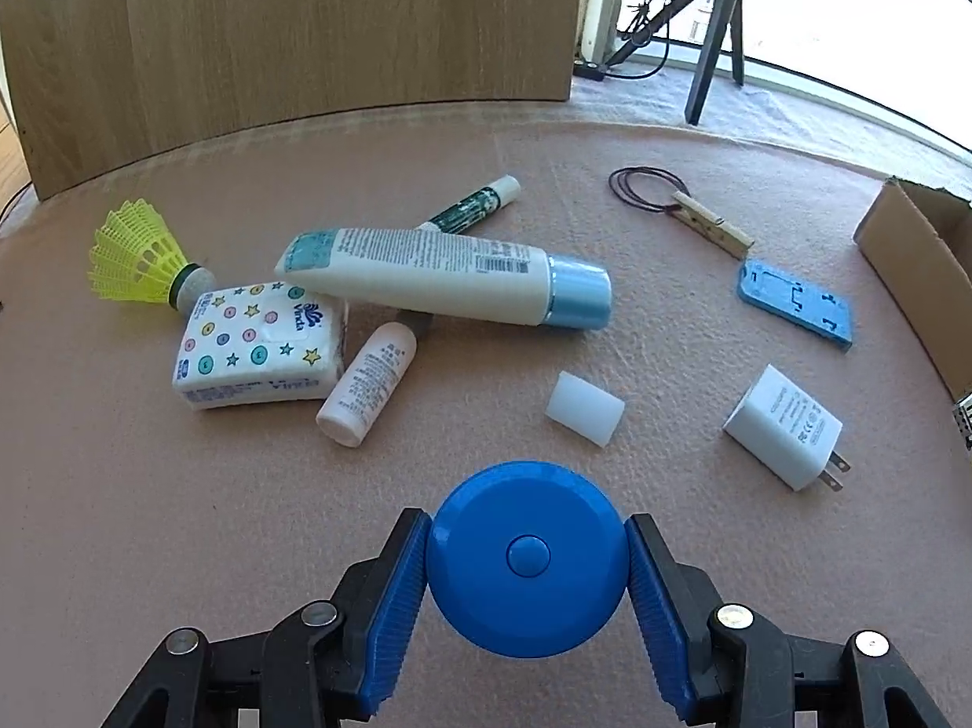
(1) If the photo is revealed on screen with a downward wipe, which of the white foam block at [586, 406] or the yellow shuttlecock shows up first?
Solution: The yellow shuttlecock
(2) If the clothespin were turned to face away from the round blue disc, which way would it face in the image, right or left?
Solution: Right
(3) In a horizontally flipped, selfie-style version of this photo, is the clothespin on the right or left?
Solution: Left
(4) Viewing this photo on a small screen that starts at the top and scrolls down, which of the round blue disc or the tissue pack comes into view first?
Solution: The tissue pack
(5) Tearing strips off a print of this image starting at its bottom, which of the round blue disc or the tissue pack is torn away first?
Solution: The round blue disc
